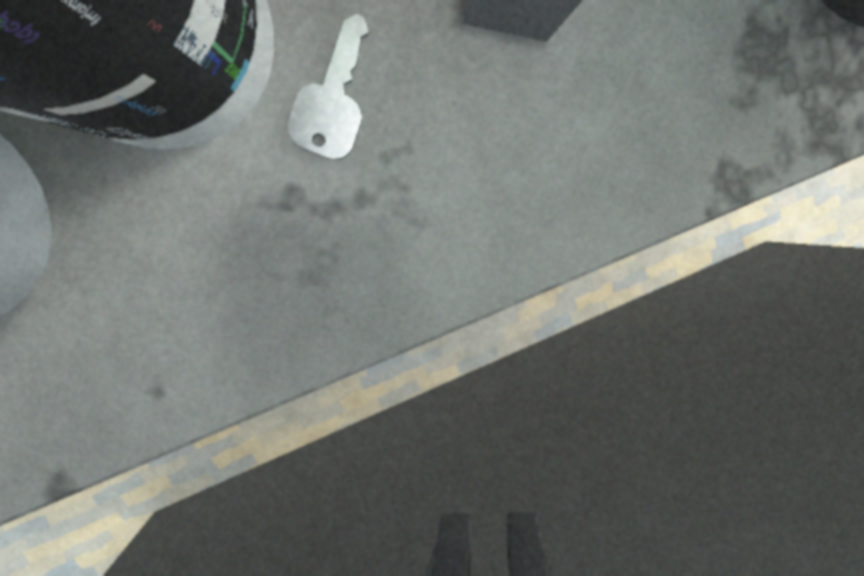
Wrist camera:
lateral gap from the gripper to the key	Left 4cm
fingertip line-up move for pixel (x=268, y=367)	Left 7cm, up 2cm
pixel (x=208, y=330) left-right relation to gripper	Left
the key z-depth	12cm
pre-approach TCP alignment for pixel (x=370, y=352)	Left 4cm, up 2cm
